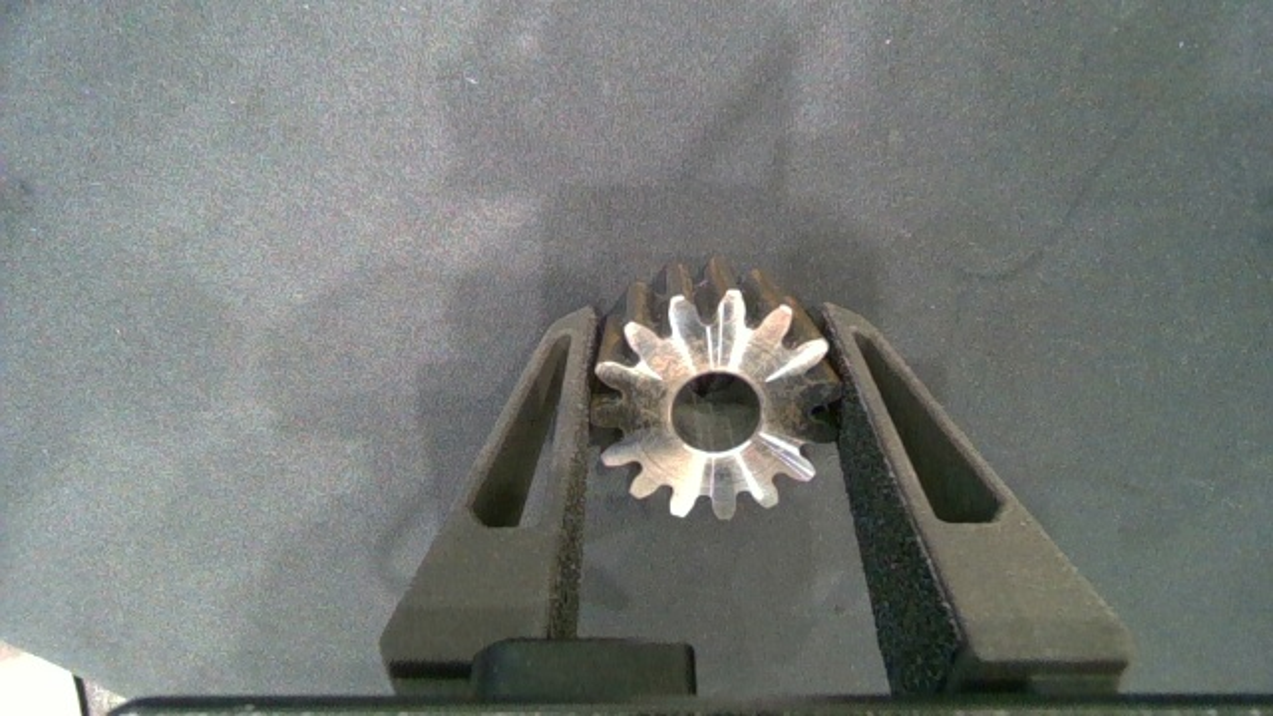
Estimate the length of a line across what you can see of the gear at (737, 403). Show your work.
Physical span ≈ 3.3 cm
Edge pixels: (619, 403), (822, 403)
Span in the image = 822 − 619 = 203 px
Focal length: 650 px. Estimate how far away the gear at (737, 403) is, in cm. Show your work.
Depth = focal length × physical span ÷ span in the image = 650 × 3.3 ÷ 203 = 10.6 cm
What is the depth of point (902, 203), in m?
0.12
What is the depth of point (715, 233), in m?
0.12
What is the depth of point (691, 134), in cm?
11.3
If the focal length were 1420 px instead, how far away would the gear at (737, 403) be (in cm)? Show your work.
Depth = focal length × physical span ÷ span in the image = 1420 × 3.3 ÷ 203 = 23.1 cm
